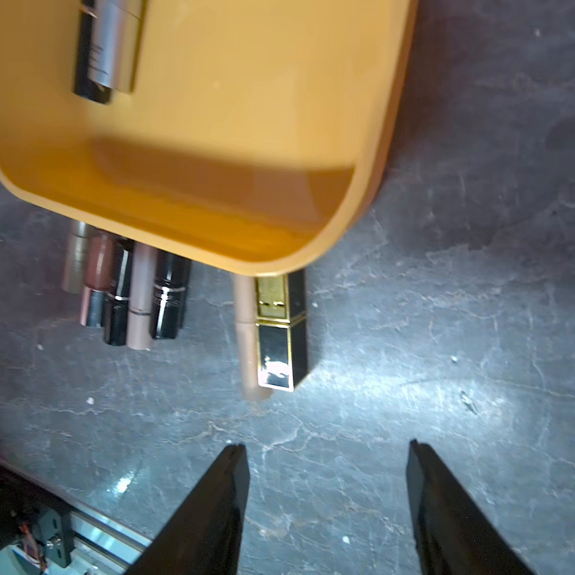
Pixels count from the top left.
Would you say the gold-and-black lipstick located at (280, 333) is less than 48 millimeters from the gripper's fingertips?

No.

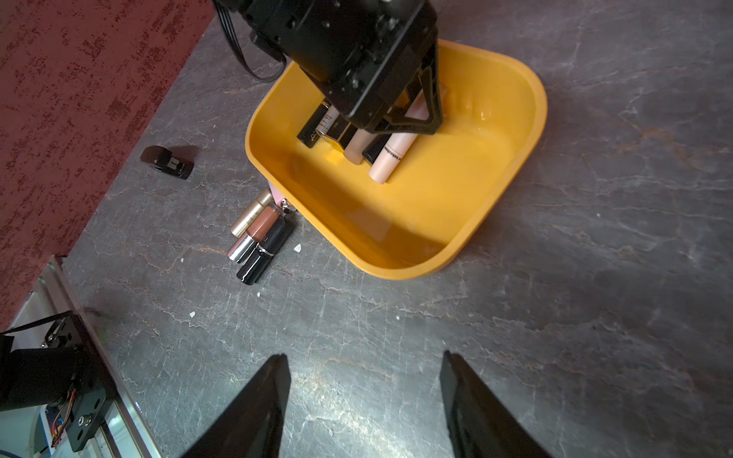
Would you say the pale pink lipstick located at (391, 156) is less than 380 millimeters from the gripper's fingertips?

Yes.

